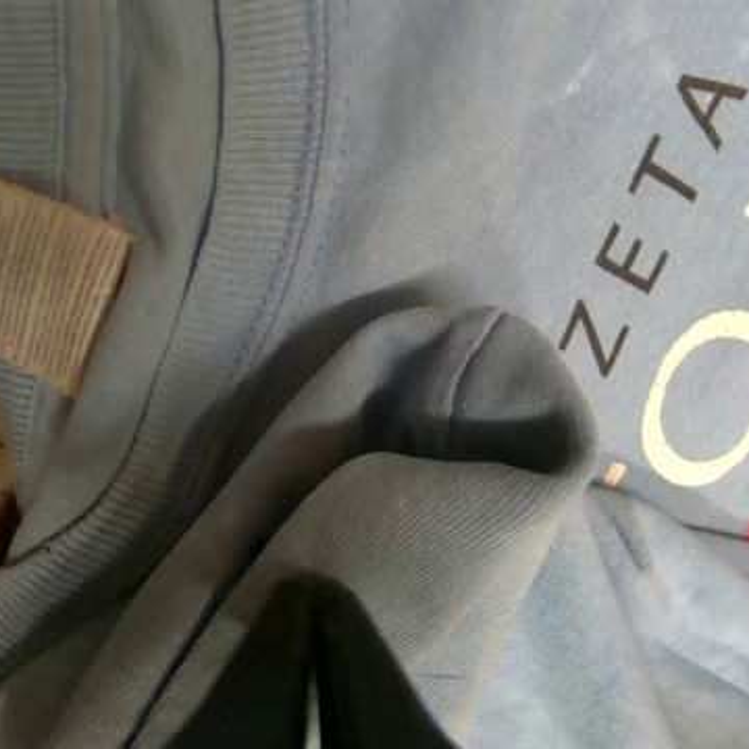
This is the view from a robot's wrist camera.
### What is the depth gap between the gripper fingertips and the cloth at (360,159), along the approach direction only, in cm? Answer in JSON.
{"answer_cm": 5.2}

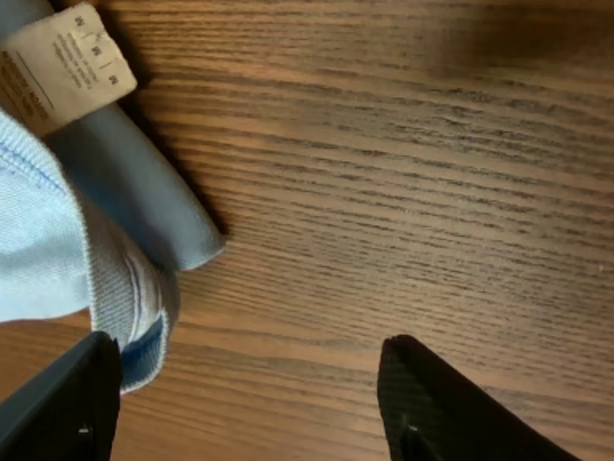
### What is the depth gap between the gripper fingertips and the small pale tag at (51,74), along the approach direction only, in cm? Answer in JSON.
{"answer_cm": 6.3}

